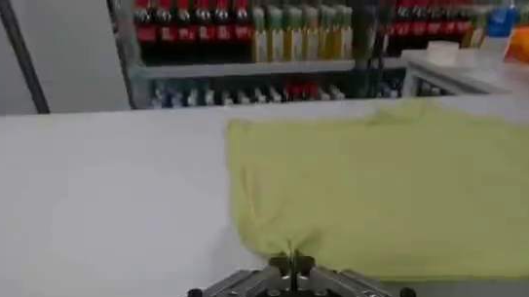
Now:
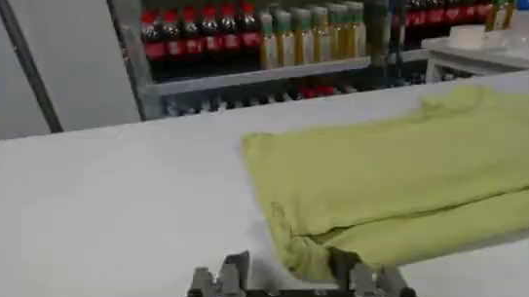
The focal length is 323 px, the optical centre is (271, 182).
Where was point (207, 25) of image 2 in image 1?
[201, 14]
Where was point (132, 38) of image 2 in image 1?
[124, 17]
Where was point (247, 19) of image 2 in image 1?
[240, 12]
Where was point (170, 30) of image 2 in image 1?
[164, 15]
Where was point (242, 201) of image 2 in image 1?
[218, 193]
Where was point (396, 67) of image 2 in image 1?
[378, 72]
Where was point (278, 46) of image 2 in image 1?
[268, 41]
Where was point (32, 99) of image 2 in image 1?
[16, 68]
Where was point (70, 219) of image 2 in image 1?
[69, 197]
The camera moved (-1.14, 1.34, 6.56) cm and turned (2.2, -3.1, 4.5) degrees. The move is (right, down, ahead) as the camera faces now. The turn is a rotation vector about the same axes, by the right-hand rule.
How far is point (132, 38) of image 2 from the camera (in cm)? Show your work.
Same point in image 1: (124, 17)
Lens distortion: small
Without the rotation = (124, 17) rotated by (-2.2, 3.1, -4.5) degrees = (136, 47)
Shift in y = 47 − 38 = 9 px, too small to triangulate
Depth by eye ≈ 112.3 cm
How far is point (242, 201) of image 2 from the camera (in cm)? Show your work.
Same point in image 1: (218, 193)
Lens distortion: small
Without the rotation = (218, 193) rotated by (-2.2, 3.1, -4.5) degrees = (237, 209)
Shift in y = 209 − 201 = 8 px, too small to triangulate
Depth by eye ≈ 32.4 cm
